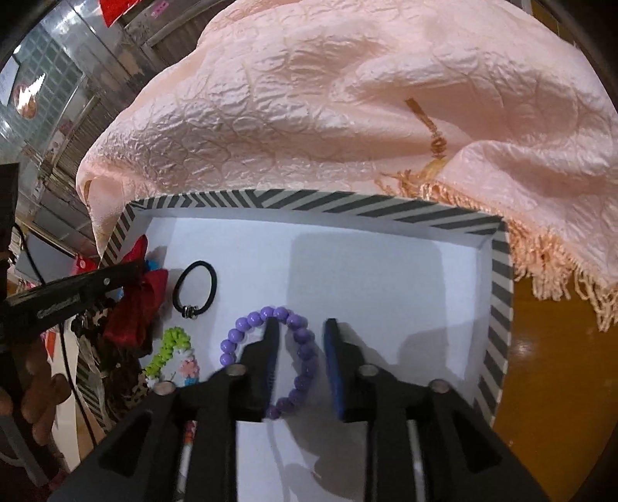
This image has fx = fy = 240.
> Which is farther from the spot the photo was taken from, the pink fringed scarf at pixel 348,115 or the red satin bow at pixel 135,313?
That would be the red satin bow.
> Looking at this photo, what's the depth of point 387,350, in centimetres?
Maybe 11.5 centimetres.
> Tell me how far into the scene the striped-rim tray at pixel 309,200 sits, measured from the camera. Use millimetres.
Close to 132 millimetres.
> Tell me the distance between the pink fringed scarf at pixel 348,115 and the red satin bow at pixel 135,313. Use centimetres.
About 20.9 centimetres.
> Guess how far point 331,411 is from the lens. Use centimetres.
11.1 centimetres.
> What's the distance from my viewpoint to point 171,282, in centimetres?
I'd say 18.6 centimetres.
